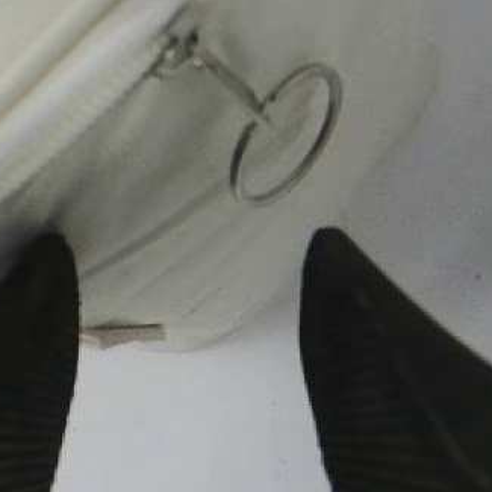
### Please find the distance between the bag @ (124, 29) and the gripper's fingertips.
About 5.0 cm.

